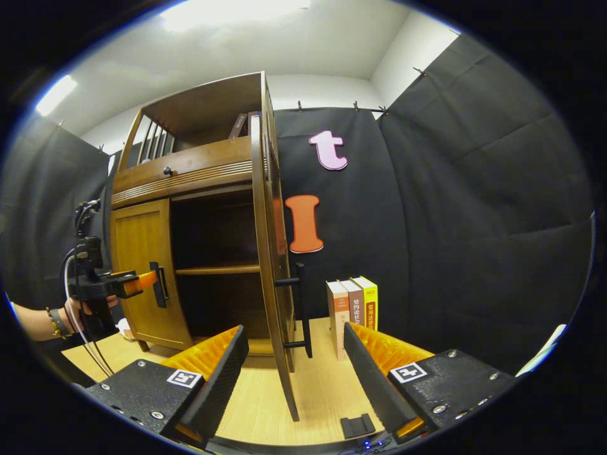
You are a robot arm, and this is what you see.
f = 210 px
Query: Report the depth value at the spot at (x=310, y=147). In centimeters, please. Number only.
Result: 105.7
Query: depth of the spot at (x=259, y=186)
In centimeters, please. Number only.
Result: 19.1
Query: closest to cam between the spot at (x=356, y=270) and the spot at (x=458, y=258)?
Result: spot at (x=458, y=258)
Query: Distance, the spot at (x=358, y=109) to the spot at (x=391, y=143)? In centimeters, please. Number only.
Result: 35.9
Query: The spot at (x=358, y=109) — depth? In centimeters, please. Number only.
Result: 112.7
